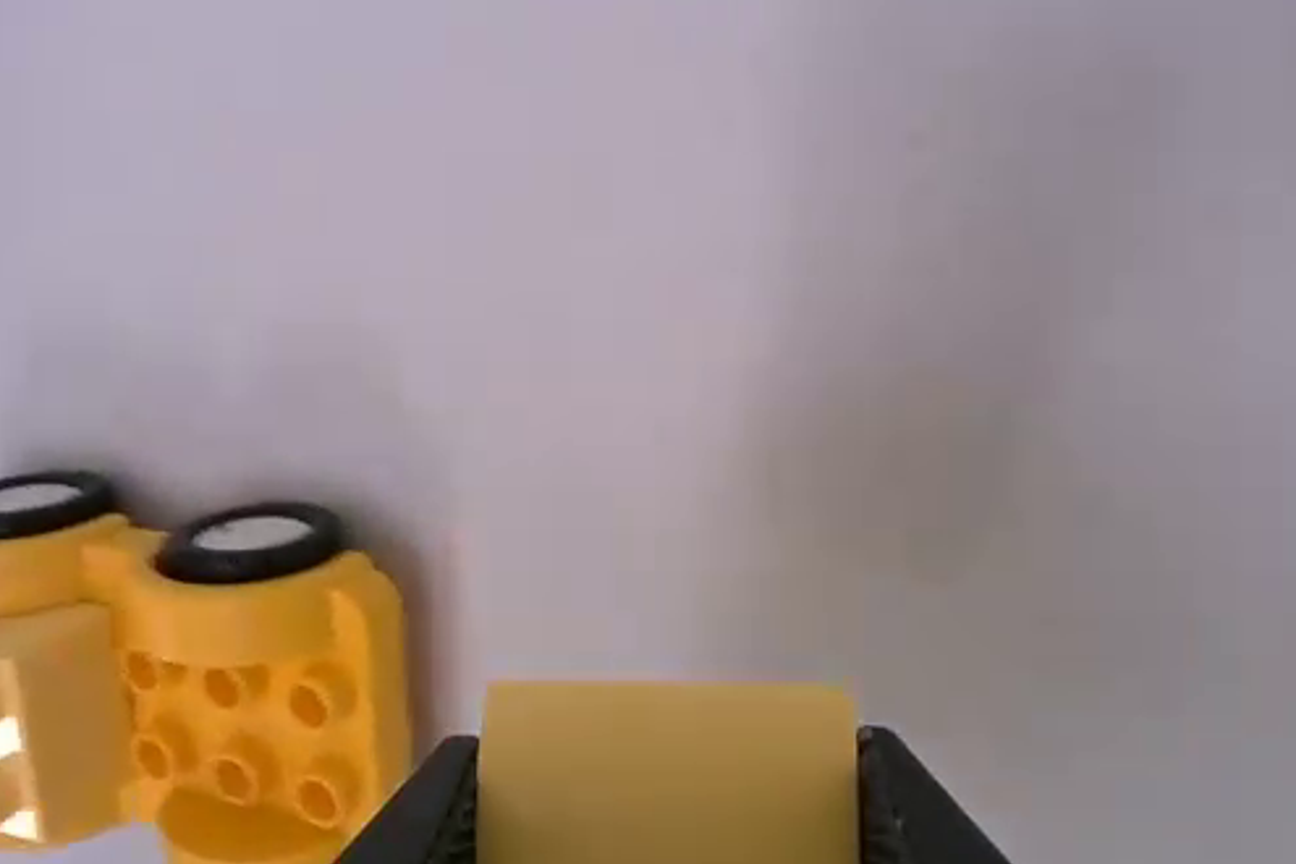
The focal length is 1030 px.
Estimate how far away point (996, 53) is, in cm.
12.2
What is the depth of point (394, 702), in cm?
15.8
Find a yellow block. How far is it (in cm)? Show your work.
Pixel: (668, 828)
Edges: (477, 857), (857, 857)
Size in pixels = 857 - 477 = 380 px
Physical size ~ 3.0 cm
Distance from the camera = focal length * physical size / size in pixels = 1030 * 3.0 / 380 = 8.1 cm
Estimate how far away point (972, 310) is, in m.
0.130
